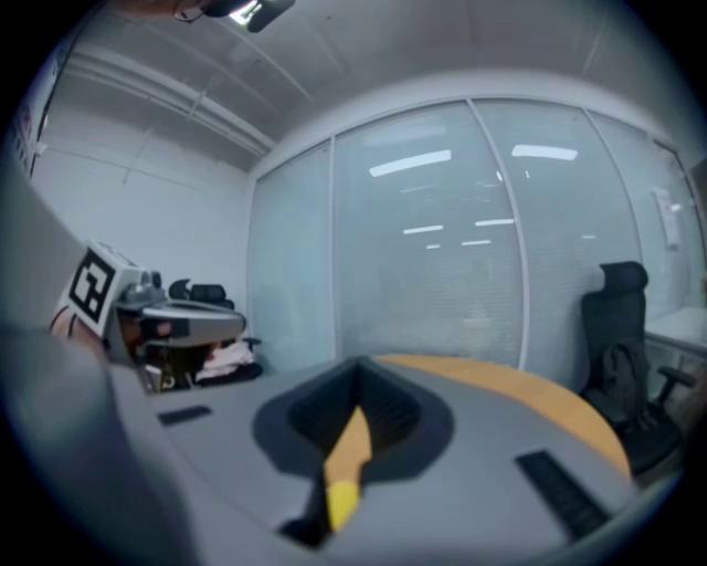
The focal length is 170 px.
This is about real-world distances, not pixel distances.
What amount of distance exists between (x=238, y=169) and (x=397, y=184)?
2.022m

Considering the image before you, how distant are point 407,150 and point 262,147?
1.777m

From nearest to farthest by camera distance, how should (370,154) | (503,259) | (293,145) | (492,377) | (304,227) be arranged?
(492,377) → (503,259) → (370,154) → (304,227) → (293,145)

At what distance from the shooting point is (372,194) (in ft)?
3.207

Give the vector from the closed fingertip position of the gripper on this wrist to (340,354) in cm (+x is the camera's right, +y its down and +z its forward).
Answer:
(-9.3, 44.1, 93.3)

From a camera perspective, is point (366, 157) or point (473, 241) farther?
point (366, 157)

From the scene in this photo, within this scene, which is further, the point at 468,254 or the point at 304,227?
the point at 304,227

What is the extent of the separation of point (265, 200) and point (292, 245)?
711mm

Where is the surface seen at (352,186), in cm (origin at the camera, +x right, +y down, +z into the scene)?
(-2.1, -63.3, 104.4)

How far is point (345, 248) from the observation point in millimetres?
1051

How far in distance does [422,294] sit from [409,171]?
72.7 cm

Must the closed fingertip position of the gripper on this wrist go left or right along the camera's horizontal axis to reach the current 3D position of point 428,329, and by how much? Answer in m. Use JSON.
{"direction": "right", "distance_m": 0.383}

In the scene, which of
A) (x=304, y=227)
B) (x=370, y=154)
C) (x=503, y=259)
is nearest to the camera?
(x=503, y=259)

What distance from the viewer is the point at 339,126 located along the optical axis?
3.713 ft

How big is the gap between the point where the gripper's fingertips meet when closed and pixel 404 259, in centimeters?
83.7

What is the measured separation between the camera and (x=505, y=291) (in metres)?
0.644

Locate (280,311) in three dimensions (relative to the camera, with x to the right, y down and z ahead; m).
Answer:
(-0.639, 0.267, 1.316)

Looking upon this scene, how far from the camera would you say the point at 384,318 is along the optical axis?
36.18 inches

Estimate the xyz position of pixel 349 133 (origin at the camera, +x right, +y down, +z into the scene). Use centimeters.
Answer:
(-5.1, -117.7, 108.5)

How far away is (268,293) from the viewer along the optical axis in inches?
54.57

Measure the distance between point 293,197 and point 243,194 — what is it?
37.96 inches

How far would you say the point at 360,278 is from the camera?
0.996 meters

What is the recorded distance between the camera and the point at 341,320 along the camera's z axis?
1.044 meters

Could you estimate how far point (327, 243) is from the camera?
111.3 centimetres

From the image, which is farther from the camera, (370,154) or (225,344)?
(225,344)

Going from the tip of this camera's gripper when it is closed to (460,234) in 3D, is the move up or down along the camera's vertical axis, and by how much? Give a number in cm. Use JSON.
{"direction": "up", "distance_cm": 28.0}

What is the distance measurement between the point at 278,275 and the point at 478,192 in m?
1.503
